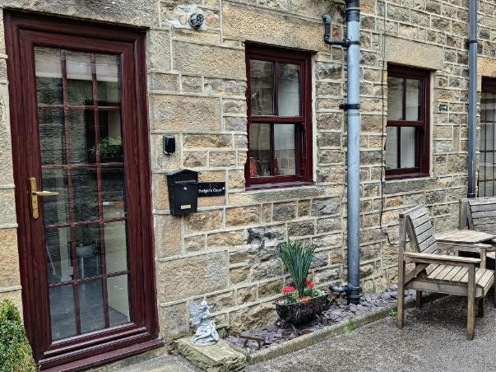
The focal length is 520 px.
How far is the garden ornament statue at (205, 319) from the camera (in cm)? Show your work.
Edges: (194, 301), (205, 345)
Actual span ≈ 35.3 cm
Span in pixels = √((205 - 194)² + (345 - 301)²) = 45 px
Depth = focal length × actual span / span in pixels = 520 × 35.3 / 45 = 407.9 cm
